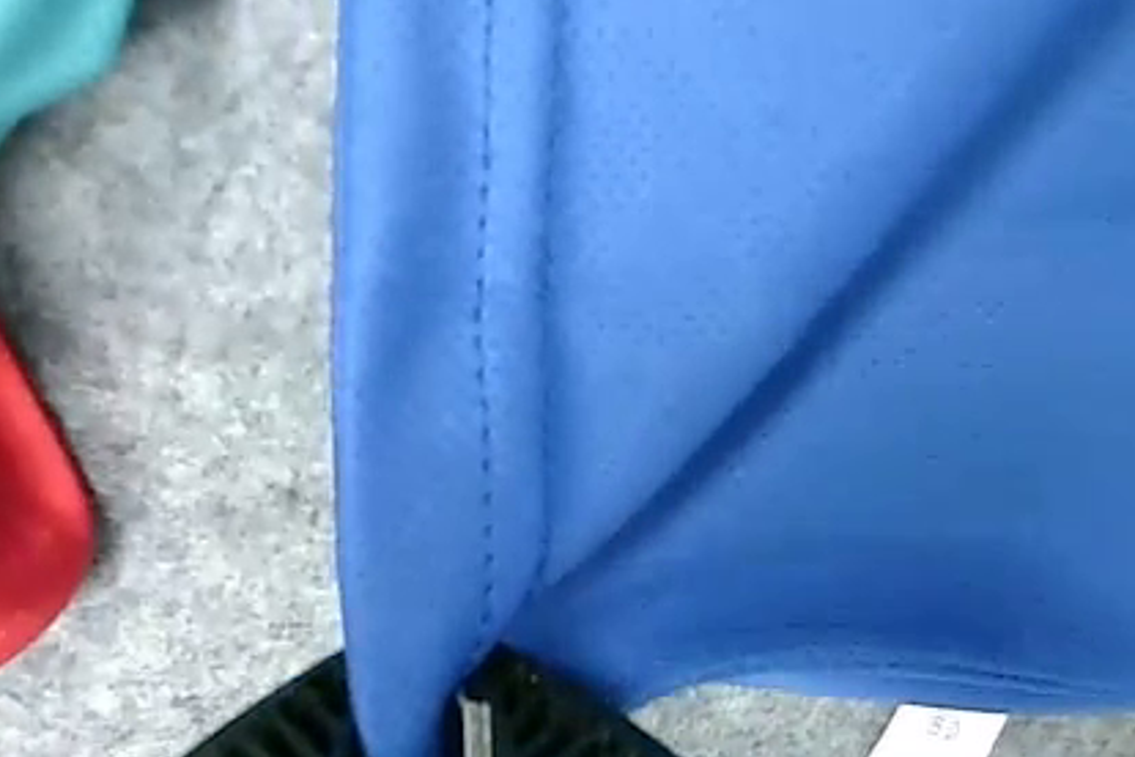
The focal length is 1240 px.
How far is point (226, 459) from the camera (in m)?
0.148
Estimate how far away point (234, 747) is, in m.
0.109
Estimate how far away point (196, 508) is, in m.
0.150
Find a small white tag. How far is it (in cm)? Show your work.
Position in the image: (933, 750)
Edges: (875, 743), (989, 755)
Size in pixels = sqrt((989 - 875)^2 + (755 - 743)^2) = 115 px
Real size: about 1.5 cm
Depth = focal length * real size / size in pixels = 1240 * 1.5 / 115 = 16.2 cm
